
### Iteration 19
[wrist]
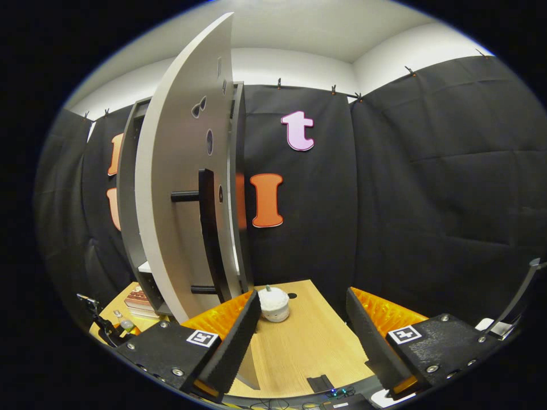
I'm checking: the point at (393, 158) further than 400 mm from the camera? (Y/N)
Y.
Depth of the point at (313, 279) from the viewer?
Around 957 mm.
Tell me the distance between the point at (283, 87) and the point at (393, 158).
Around 792 mm.
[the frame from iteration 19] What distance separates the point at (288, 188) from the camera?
Around 924 mm.

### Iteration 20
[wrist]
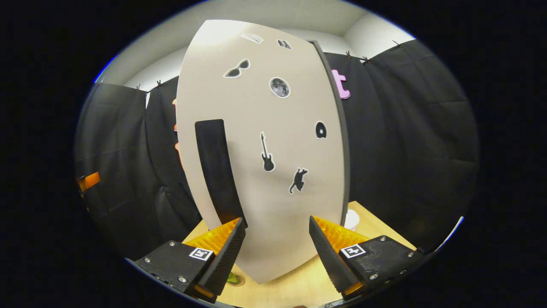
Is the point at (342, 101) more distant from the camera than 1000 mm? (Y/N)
N.
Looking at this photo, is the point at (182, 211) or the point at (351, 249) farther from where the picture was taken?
The point at (182, 211).
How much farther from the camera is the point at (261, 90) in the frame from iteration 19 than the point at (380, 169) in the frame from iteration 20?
119 mm.
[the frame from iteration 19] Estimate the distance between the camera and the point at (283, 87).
Around 888 mm.
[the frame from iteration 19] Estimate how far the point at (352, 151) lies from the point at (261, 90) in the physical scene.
Around 688 mm.
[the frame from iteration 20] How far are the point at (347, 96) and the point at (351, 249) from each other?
Around 949 mm.
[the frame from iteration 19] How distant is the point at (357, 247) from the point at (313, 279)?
Around 344 mm.
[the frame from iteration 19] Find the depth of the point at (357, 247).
Around 973 mm.
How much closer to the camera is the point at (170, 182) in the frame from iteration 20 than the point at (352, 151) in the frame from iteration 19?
261 mm.
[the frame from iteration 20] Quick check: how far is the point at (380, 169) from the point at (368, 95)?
Around 610 mm.
